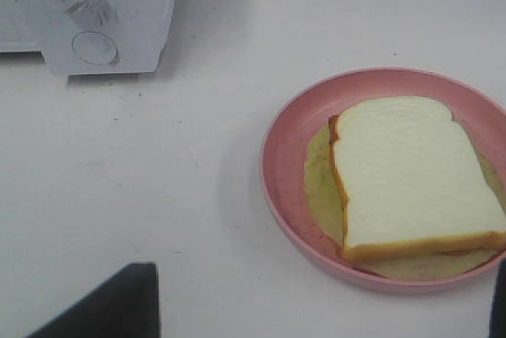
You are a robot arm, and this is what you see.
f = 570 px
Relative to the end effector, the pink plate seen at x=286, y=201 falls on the left.
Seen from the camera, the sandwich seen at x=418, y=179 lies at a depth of 388 mm.
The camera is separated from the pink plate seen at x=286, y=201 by 422 mm.
